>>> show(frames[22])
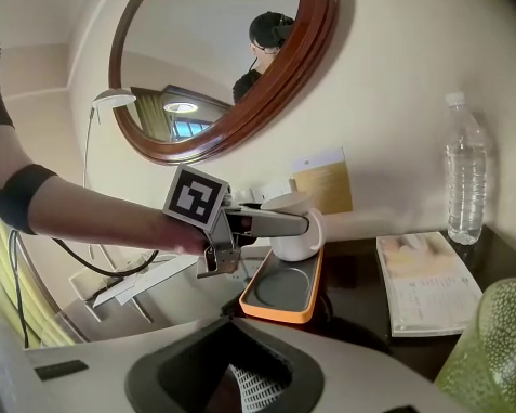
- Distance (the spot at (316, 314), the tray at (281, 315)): 4.2 centimeters
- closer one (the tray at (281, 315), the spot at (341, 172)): The tray at (281, 315)
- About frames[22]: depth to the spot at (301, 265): 24.4 centimeters
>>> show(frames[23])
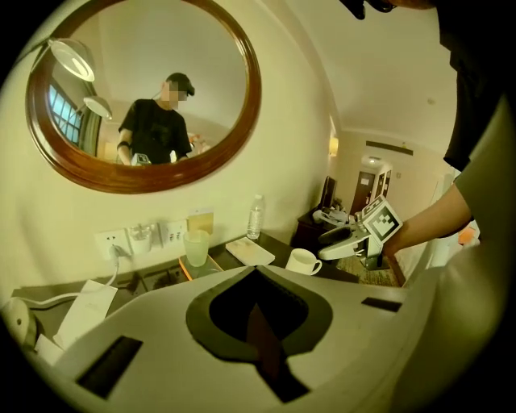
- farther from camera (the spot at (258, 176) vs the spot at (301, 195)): The spot at (301, 195)
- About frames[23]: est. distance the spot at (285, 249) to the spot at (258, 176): 38.0 centimeters
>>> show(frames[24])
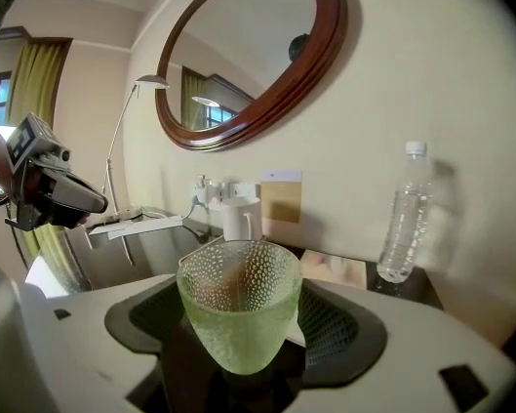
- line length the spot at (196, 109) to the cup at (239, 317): 55.1 centimeters
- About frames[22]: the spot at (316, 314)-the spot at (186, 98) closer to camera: The spot at (316, 314)
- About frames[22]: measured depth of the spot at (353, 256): 25.6 centimeters
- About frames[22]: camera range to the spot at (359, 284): 19.2 centimeters
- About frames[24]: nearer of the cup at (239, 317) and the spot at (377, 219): The cup at (239, 317)
